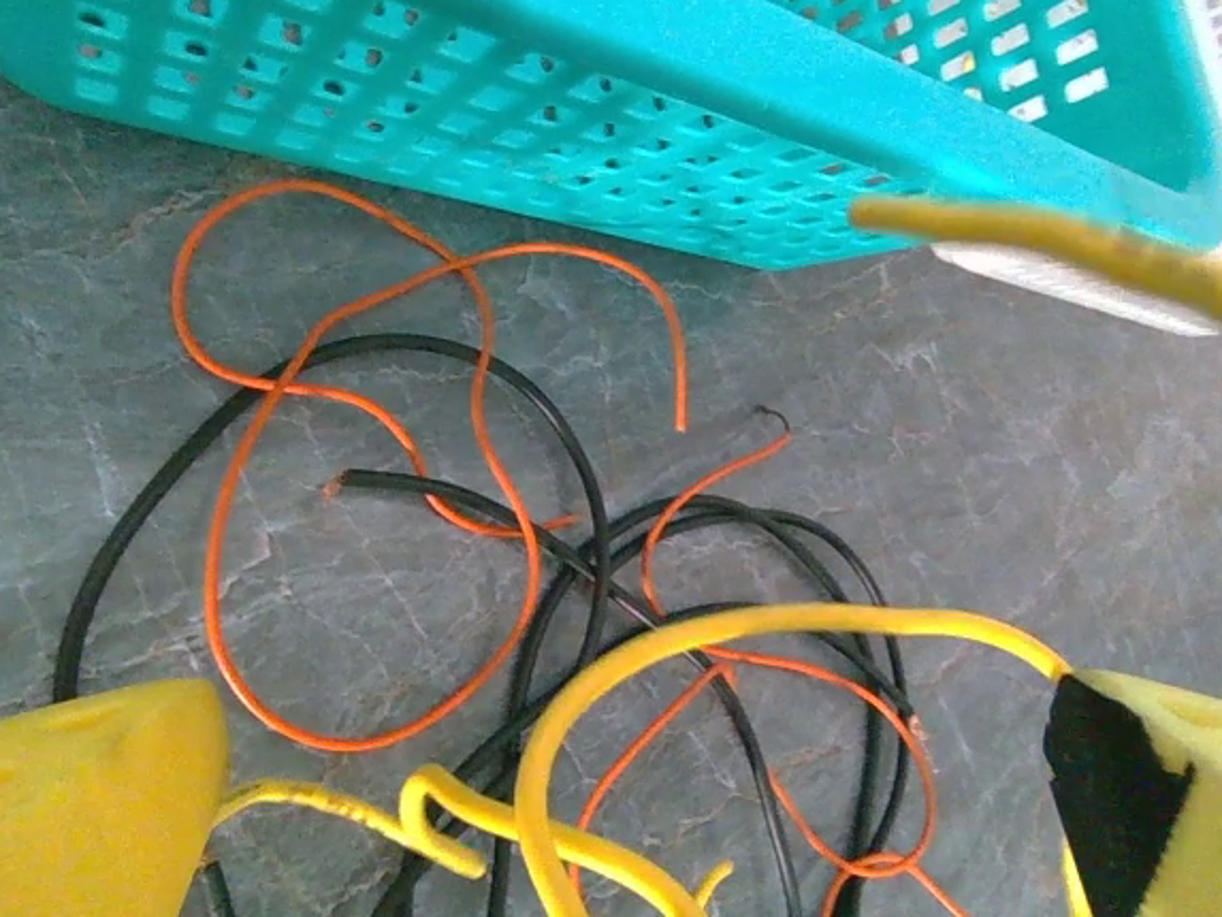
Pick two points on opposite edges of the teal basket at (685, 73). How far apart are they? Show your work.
Real size ≈ 23.5 cm
Opposite edges: (15, 81), (1203, 81)
Size in pixels = 1203 - 15 = 1188 px
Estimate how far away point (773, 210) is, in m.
0.19
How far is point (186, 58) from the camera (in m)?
0.12
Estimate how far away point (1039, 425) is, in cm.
31.3
